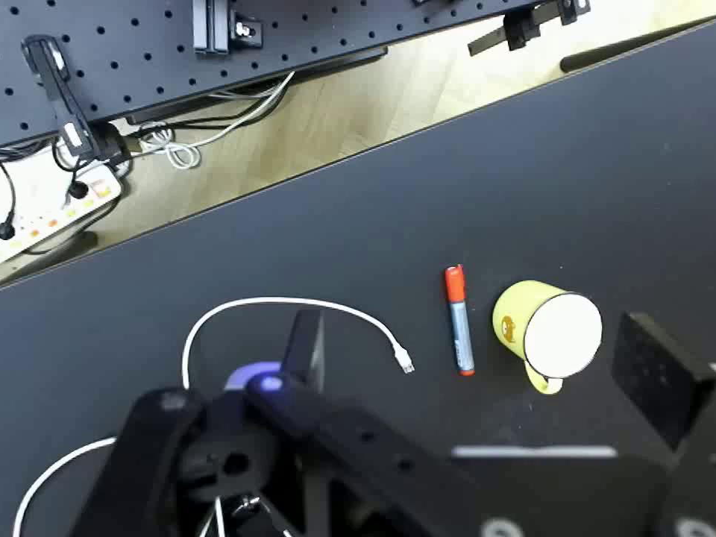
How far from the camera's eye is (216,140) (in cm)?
131.2

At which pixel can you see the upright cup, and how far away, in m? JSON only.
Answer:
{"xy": [524, 306], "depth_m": 0.585}

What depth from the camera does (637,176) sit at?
652 millimetres

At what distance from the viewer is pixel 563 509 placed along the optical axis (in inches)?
3.28

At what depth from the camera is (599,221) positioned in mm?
653

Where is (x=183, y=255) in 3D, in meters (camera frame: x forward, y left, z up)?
(0.547, 0.173, 0.013)

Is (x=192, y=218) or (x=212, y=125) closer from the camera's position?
(x=192, y=218)

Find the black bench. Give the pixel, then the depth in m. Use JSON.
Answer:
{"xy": [368, 231], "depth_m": 0.587}

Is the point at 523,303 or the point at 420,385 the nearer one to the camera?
the point at 523,303

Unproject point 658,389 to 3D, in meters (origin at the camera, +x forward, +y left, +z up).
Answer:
(0.136, -0.076, -0.030)

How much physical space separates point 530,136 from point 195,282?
39.5 cm

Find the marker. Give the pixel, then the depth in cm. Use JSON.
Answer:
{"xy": [461, 321], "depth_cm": 62.2}

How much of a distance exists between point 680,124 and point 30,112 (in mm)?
696

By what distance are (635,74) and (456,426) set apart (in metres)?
0.462

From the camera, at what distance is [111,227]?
51.64 inches

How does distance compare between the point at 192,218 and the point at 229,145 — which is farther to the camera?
the point at 229,145

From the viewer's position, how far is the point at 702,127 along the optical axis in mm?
658

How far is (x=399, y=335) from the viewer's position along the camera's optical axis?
622 millimetres

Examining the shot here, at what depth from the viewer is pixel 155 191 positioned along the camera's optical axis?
1317 mm

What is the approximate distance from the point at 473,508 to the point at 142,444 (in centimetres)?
5.8
